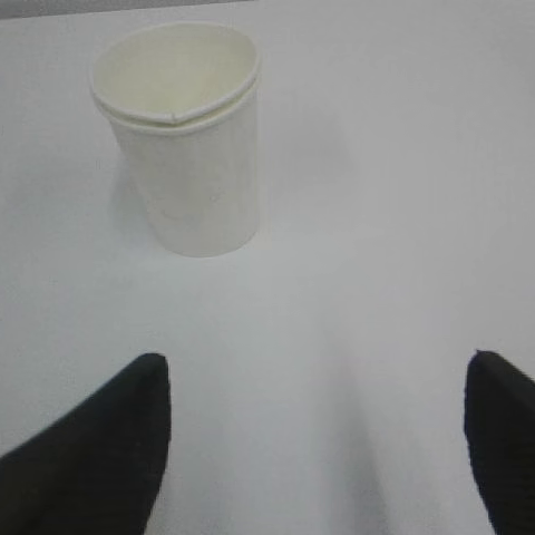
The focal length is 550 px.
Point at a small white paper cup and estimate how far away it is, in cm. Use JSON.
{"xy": [183, 138], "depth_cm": 20.1}
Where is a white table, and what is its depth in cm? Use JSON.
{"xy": [453, 201], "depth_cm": 29.1}
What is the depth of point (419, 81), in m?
0.374
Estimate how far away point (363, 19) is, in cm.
44.0
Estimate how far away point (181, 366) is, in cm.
22.4
